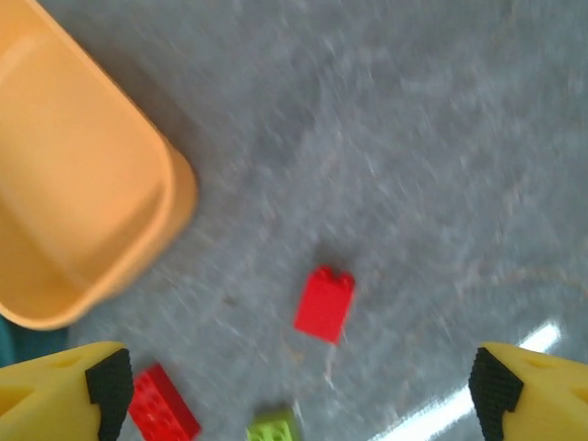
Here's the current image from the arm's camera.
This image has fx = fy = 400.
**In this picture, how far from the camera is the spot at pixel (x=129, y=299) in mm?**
325

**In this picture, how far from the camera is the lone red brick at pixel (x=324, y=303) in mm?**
262

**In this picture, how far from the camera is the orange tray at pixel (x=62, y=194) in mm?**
332

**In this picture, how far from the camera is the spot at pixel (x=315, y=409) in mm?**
294

